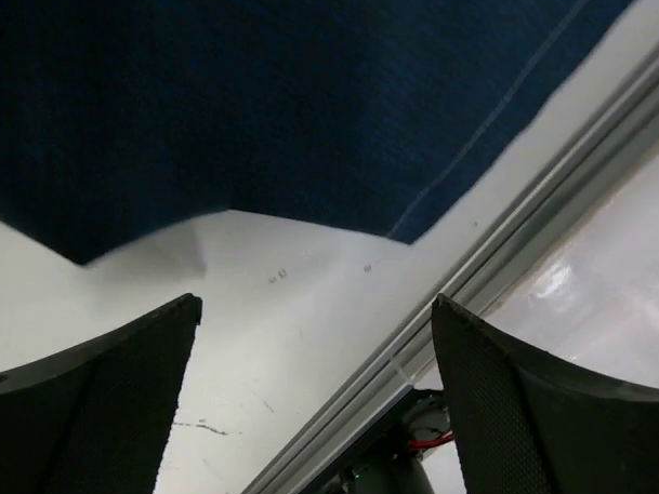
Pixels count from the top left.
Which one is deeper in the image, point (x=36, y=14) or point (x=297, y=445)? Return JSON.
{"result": "point (x=297, y=445)"}
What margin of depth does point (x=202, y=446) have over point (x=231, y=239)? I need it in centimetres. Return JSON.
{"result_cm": 10.5}
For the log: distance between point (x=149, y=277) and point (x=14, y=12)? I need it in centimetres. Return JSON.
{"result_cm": 8.6}
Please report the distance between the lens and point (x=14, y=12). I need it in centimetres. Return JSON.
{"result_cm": 8.8}
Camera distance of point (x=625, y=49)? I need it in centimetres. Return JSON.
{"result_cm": 14.9}
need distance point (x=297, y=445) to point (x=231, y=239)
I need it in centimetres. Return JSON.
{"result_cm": 20.8}
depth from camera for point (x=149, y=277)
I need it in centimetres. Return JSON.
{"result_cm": 15.1}
